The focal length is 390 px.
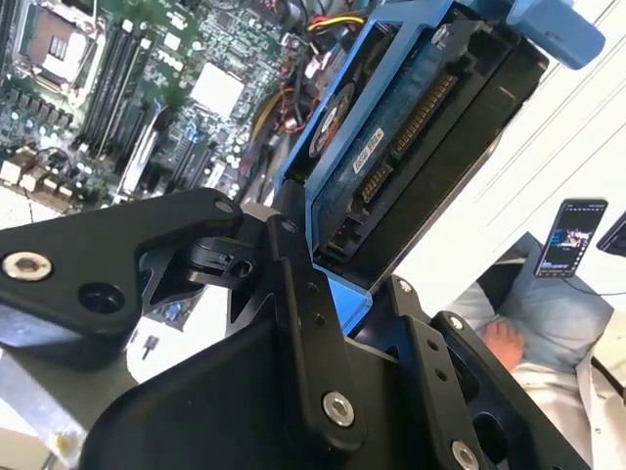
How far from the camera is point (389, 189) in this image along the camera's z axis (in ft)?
0.361

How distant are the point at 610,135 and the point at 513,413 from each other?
0.525 meters

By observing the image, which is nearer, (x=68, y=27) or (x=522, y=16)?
(x=522, y=16)

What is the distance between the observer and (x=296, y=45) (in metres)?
0.398

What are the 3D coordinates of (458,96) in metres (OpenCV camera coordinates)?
(0.037, -0.035, 0.098)

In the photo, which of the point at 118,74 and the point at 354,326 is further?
the point at 118,74

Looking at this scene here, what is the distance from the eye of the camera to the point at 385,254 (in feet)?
0.382

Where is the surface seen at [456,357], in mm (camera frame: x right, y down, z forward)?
(40, 35, 108)

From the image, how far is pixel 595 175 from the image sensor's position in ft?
1.997

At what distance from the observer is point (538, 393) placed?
0.859m

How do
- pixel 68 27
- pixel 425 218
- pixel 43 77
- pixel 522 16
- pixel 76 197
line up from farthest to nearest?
pixel 76 197 → pixel 43 77 → pixel 68 27 → pixel 425 218 → pixel 522 16

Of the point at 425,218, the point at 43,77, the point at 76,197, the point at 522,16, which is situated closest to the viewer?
the point at 522,16

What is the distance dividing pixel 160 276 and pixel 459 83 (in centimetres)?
8.9

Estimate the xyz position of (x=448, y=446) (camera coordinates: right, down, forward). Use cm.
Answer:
(2.4, 3.8, 6.8)

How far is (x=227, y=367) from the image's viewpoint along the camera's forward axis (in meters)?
0.070

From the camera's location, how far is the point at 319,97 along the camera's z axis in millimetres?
347

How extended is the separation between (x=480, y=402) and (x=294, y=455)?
0.061m

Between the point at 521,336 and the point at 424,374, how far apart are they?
0.917m

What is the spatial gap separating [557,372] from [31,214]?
1.049 metres

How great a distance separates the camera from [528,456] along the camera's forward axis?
0.083m

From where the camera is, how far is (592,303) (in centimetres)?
83.9

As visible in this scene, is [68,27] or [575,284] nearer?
[68,27]

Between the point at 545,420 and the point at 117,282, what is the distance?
0.332ft
